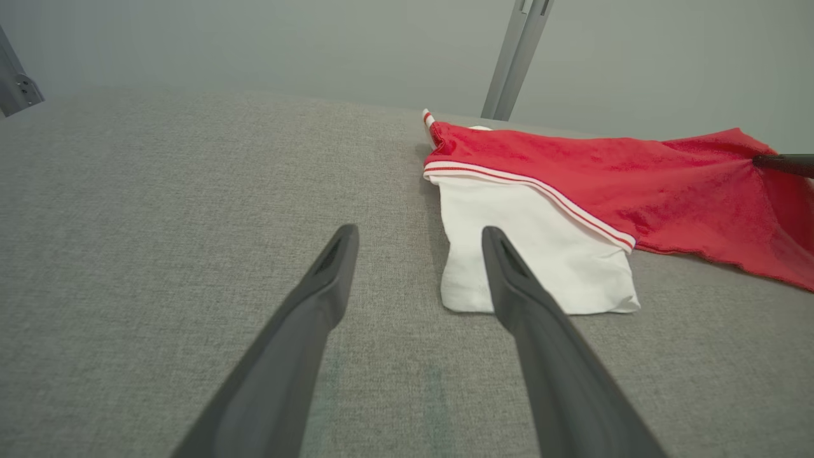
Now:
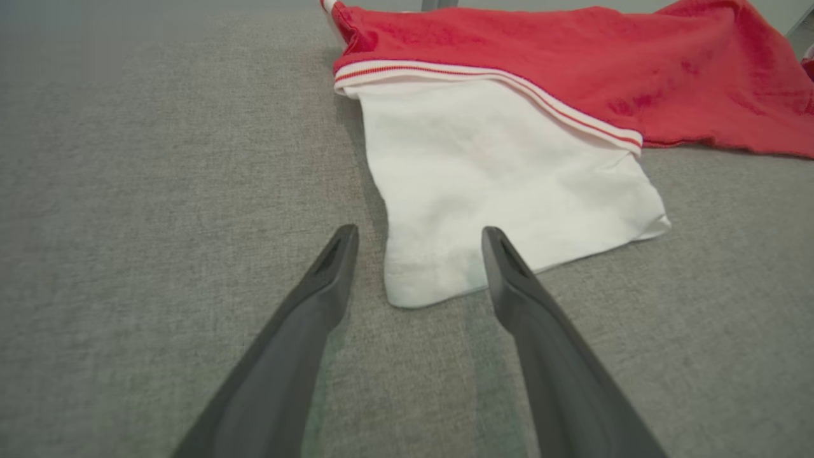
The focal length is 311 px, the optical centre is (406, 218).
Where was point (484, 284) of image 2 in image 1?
hidden
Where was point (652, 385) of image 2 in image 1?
[628, 400]
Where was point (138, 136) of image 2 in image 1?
[312, 188]
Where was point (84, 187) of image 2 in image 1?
[283, 214]
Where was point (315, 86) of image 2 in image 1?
[417, 171]
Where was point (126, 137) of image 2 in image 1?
[304, 187]
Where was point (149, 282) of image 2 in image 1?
hidden
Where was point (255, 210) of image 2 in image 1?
[383, 244]
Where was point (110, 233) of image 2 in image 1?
[302, 243]
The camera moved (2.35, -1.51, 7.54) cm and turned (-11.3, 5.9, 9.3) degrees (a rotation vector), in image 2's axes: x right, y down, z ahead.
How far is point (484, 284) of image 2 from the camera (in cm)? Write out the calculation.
Same point in image 1: hidden, so can't triangulate
Estimated depth ≈ 11.0 cm
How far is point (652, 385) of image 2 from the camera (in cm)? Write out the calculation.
Same point in image 1: (628, 400)
Lens distortion: too large to triangulate
Estimated depth ≈ 10.1 cm
